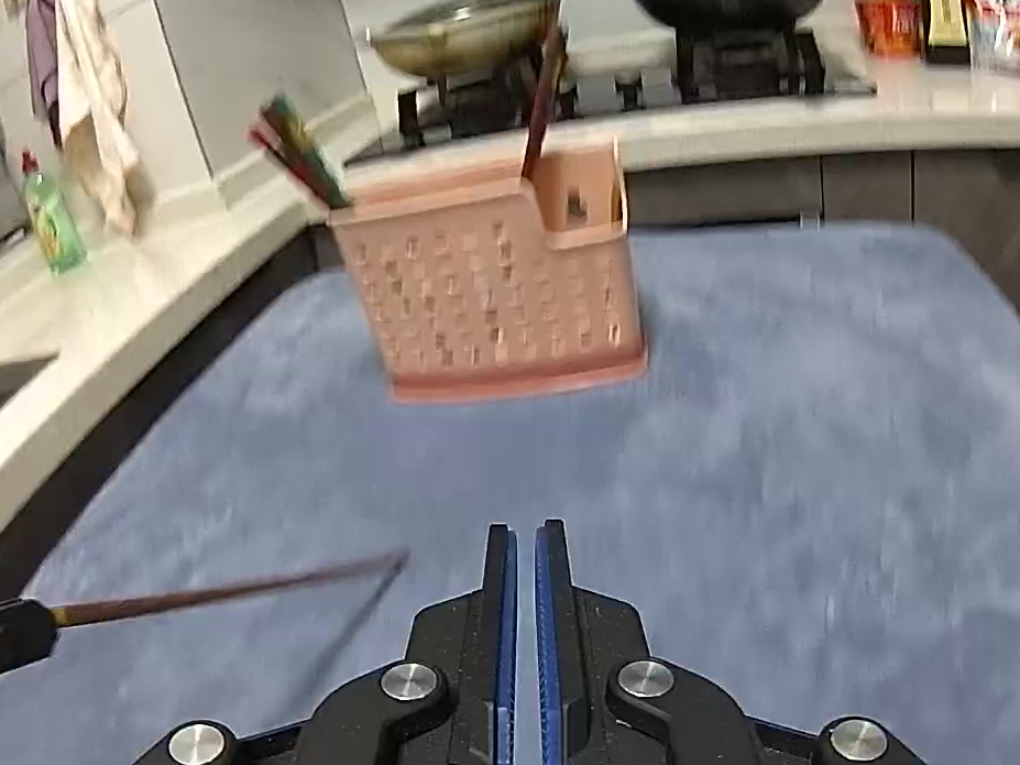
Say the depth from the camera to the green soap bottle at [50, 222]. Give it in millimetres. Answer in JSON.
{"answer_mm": 933}
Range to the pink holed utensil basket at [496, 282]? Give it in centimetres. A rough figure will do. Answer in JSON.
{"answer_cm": 42}
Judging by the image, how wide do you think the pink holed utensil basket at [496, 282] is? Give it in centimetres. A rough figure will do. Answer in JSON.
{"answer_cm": 18}
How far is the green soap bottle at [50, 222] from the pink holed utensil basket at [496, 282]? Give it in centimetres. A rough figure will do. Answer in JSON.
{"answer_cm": 97}
